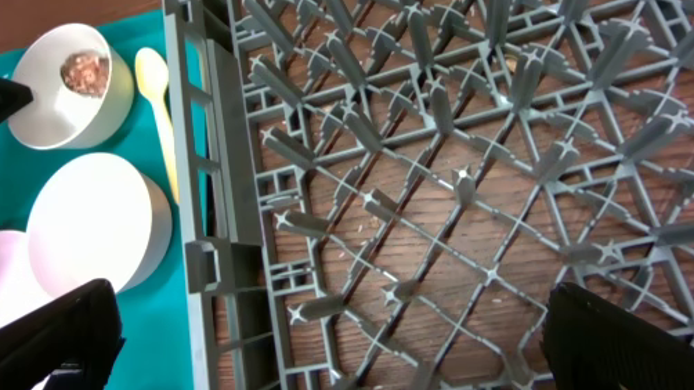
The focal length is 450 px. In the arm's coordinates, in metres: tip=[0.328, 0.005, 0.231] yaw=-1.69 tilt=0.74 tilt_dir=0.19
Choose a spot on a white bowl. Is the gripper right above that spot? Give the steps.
White bowl: at (47, 127)
Where the gripper would land: (422, 276)
Offset right in the picture ≈ -0.340 m
Offset up in the picture ≈ 0.131 m
Picture right, in the arm's axes = (cos(yaw), sin(yaw)) = (cos(-1.69), sin(-1.69)) = (-0.119, -0.993)
Picture up, in the arm's axes = (-sin(yaw), cos(yaw)) = (0.993, -0.119)
Move = offset right * picture right + offset up * picture up = -0.340 * (-0.119, -0.993) + 0.131 * (0.993, -0.119) = (0.171, 0.322) m
Goal = tip + move = (0.328, 0.005) + (0.171, 0.322) = (0.499, 0.327) m
Length of the move = sqrt(0.171^2 + 0.322^2) = 0.365 m
Lined up (within 0.02 m)? 0.365 >= 0.02, so no
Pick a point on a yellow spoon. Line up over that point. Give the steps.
Yellow spoon: at (151, 68)
Where the gripper would land: (422, 276)
Offset right in the picture ≈ -0.237 m
Offset up in the picture ≈ 0.182 m
Picture right, in the arm's axes = (cos(yaw), sin(yaw)) = (cos(-1.69), sin(-1.69)) = (-0.119, -0.993)
Picture up, in the arm's axes = (-sin(yaw), cos(yaw)) = (0.993, -0.119)
Move = offset right * picture right + offset up * picture up = -0.237 * (-0.119, -0.993) + 0.182 * (0.993, -0.119) = (0.209, 0.214) m
Goal = tip + move = (0.328, 0.005) + (0.209, 0.214) = (0.537, 0.219) m
Length of the move = sqrt(0.209^2 + 0.214^2) = 0.299 m
Lined up to begin with (within 0.02 m)? 0.299 >= 0.02, so no
